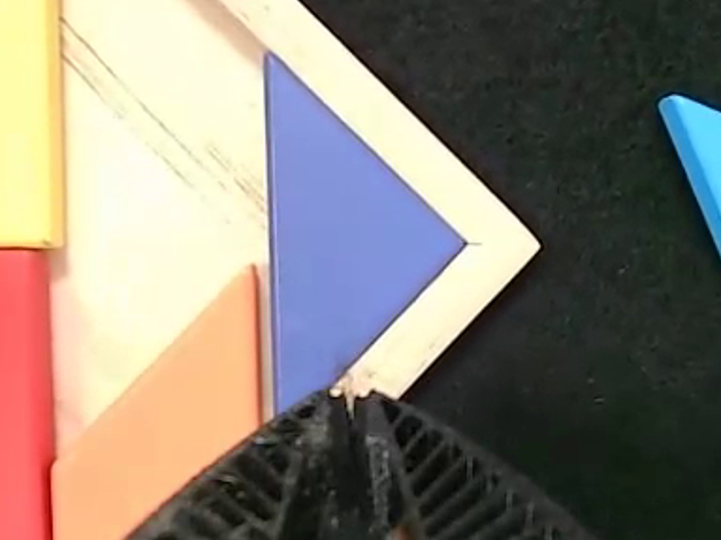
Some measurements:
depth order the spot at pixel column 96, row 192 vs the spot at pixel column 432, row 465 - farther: the spot at pixel column 96, row 192
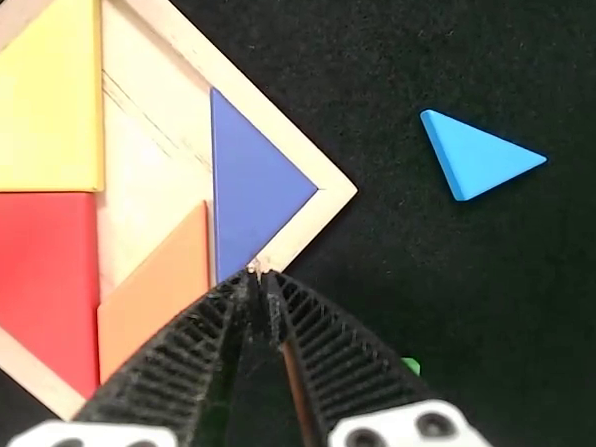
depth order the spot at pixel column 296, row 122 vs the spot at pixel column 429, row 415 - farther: the spot at pixel column 296, row 122
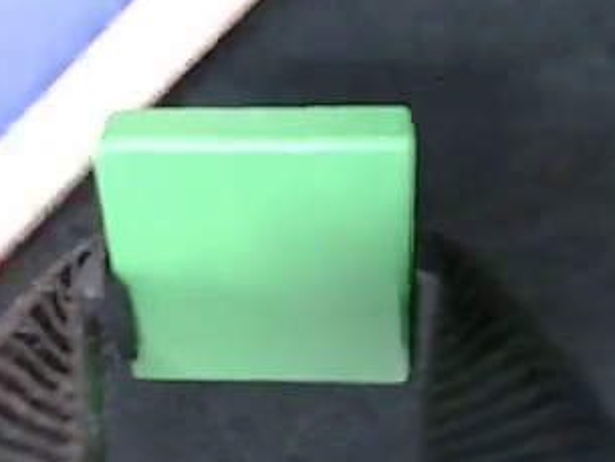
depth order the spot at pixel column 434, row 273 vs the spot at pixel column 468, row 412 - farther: the spot at pixel column 434, row 273
